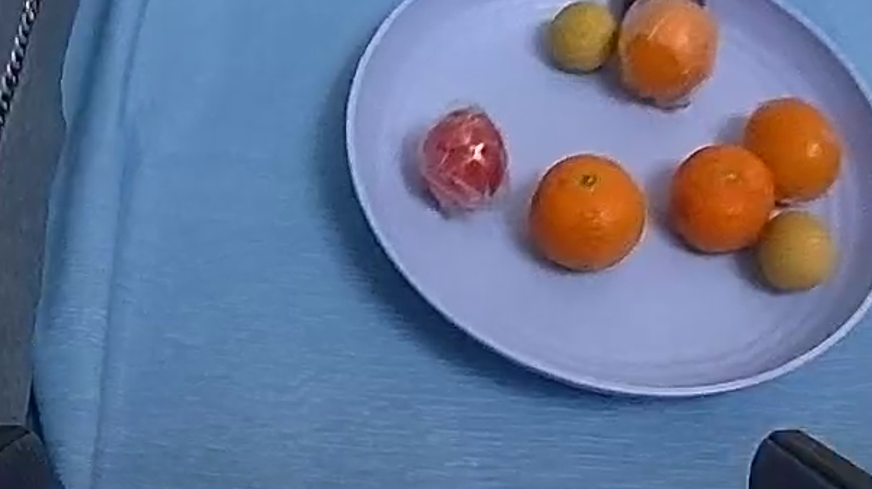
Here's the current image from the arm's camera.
Does the width of the wrapped red fruit at column 465, row 161 exceed 0.059 meters? Format: JSON
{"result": false}
Holding the camera still, in which sideways direction must the wrapped orange fruit at column 668, row 45 be moved to be centred in the image? Format: JSON
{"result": "left"}
As the image shows it, is the wrapped orange fruit at column 668, row 45 left or right of the wrapped red fruit at column 465, row 161? Format: JSON
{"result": "right"}
If the robot picked up the lilac plate at column 672, row 356, would it need to carry it left or right to reach the wrapped red fruit at column 465, row 161? Format: JSON
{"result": "left"}
